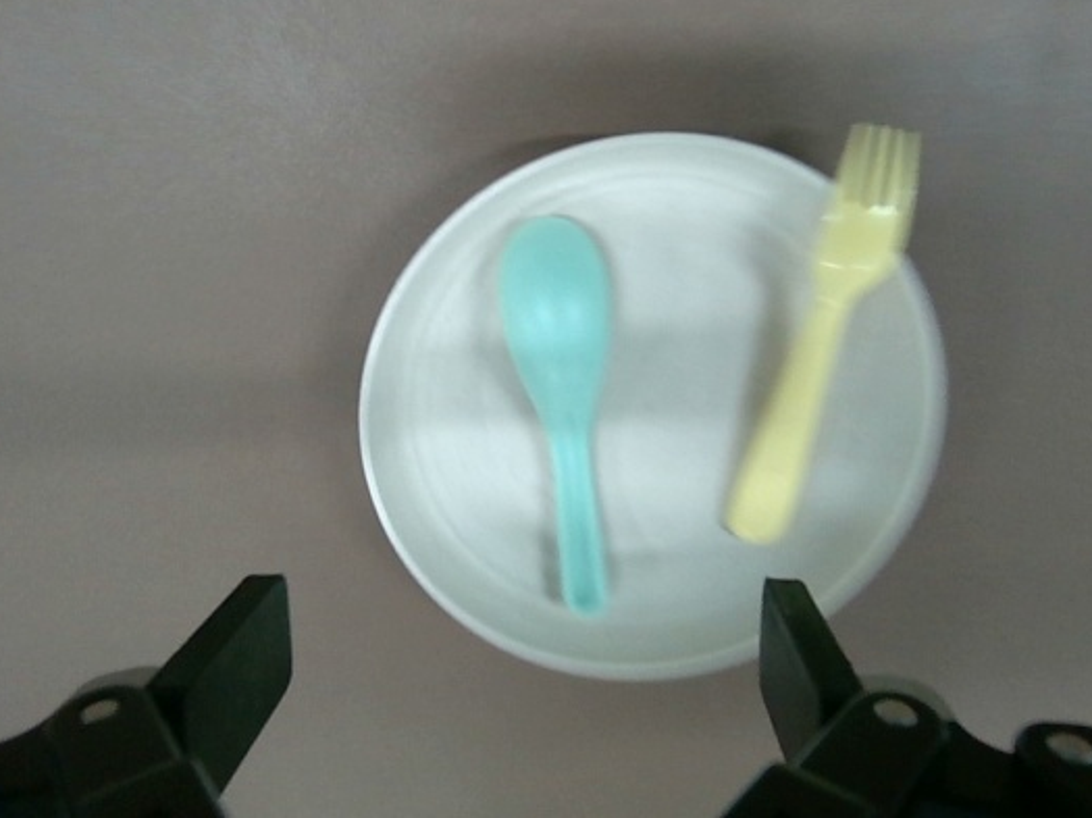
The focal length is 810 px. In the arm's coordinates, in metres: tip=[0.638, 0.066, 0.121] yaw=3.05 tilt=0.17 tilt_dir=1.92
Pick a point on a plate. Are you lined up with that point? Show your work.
Plate: at (702, 219)
Spot straight below the gripper: (520, 409)
Error right in the image ≈ 0.065 m
Error up in the image ≈ 0.068 m
Image right, in the arm's axes = (cos(yaw), sin(yaw)) = (cos(3.05), sin(3.05)) = (-0.996, 0.091)
Image up, in the arm's axes = (-sin(yaw), cos(yaw)) = (-0.091, -0.996)
Move = error right × image right + error up × image up = 0.065 × (-0.996, 0.091) + 0.068 × (-0.091, -0.996) = (-0.071, -0.062) m
Target = tip + move = (0.638, 0.066) + (-0.071, -0.062) = (0.567, 0.004) m
Distance to move = √((-0.071)² + (-0.062)²) = 0.094 m
Lined up (within 0.02 m)? 0.094 ≥ 0.02, so no
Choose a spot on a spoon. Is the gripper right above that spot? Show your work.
Spoon: at (554, 267)
Spot straight below the gripper: (520, 409)
Error right in the image ≈ 0.013 m
Error up in the image ≈ 0.055 m
Image right, in the arm's axes = (cos(yaw), sin(yaw)) = (cos(3.05), sin(3.05)) = (-0.996, 0.091)
Image up, in the arm's axes = (-sin(yaw), cos(yaw)) = (-0.091, -0.996)
Move = error right × image right + error up × image up = 0.013 × (-0.996, 0.091) + 0.055 × (-0.091, -0.996) = (-0.018, -0.054) m
Target = tip + move = (0.638, 0.066) + (-0.018, -0.054) = (0.620, 0.012) m
Distance to move = √((-0.018)² + (-0.054)²) = 0.057 m
Lined up (within 0.02 m)? 0.057 ≥ 0.02, so no
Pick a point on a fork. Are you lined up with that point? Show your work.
Fork: at (868, 215)
Spot straight below the gripper: (520, 409)
Error right in the image ≈ 0.111 m
Error up in the image ≈ 0.071 m
Image right, in the arm's axes = (cos(yaw), sin(yaw)) = (cos(3.05), sin(3.05)) = (-0.996, 0.091)
Image up, in the arm's axes = (-sin(yaw), cos(yaw)) = (-0.091, -0.996)
Move = error right × image right + error up × image up = 0.111 × (-0.996, 0.091) + 0.071 × (-0.091, -0.996) = (-0.117, -0.061) m
Target = tip + move = (0.638, 0.066) + (-0.117, -0.061) = (0.521, 0.005) m
Distance to move = √((-0.117)² + (-0.061)²) = 0.132 m
Lined up (within 0.02 m)? 0.132 ≥ 0.02, so no
